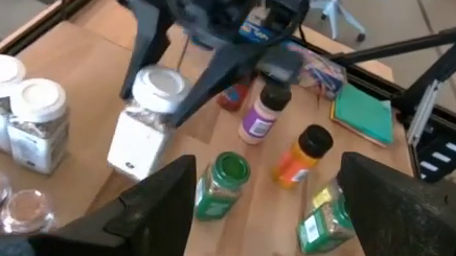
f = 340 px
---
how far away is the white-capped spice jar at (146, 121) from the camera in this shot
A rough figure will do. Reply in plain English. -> Roughly 27cm.
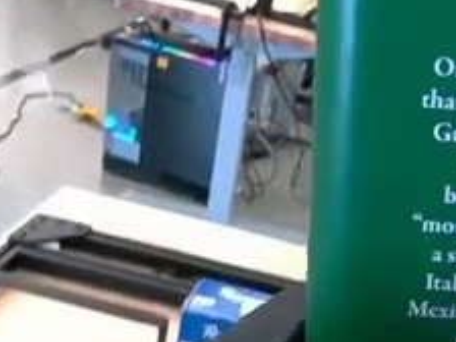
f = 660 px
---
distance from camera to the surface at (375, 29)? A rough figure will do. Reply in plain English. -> The surface at (375, 29) sits about 7cm away.
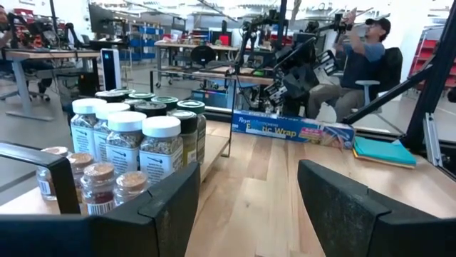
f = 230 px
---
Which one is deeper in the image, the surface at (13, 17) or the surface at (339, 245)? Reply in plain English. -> The surface at (13, 17) is deeper.
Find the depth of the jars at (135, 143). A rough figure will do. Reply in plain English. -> I'd say 28cm.
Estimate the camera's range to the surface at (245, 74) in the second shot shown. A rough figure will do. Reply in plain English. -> 228cm, roughly.
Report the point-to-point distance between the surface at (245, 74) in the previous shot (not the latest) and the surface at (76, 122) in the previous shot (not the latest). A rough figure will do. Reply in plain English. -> Close to 129cm.
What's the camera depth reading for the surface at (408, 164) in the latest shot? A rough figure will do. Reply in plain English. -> Roughly 56cm from the viewpoint.
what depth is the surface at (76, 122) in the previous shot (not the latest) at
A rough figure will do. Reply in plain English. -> 333cm, roughly.
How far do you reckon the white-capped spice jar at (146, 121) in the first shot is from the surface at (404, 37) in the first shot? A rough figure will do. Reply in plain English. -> 339cm or so.
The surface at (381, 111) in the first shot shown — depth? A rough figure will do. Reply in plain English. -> Looks like 75cm.
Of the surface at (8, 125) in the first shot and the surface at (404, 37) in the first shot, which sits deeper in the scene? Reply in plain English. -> The surface at (404, 37) in the first shot.
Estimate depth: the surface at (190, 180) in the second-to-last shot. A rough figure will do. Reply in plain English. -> It's about 272cm away.
